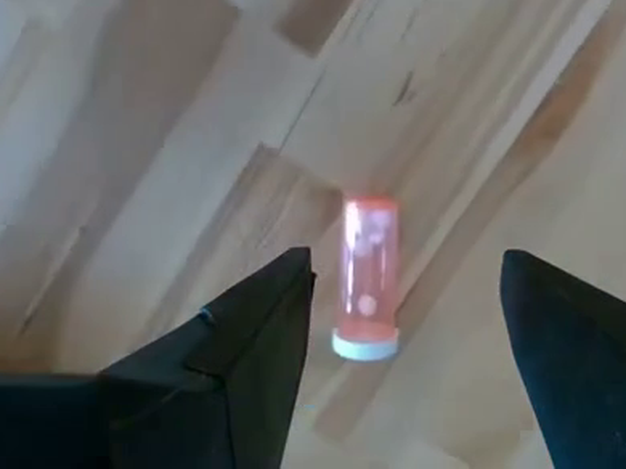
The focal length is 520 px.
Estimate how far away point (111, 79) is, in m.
0.205
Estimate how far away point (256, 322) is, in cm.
7.2
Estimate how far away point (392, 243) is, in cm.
22.1
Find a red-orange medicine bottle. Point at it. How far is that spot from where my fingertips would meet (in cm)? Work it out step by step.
Where the fingertips would meet: pixel (417, 275), depth ≈ 11.0 cm
Red-orange medicine bottle: pixel (366, 277), depth ≈ 22.1 cm
Ahead = object depth − fingertip depth = 22.1 − 11.0 = 11.1 cm
Right of the fingertips ≈ -1.1 cm
Down from the fingertips ≈ 2.0 cm
Distance = √(ahead² + right² + down²) = √(11.1² + (-1.1)² + 2.0²) = 11.3 cm
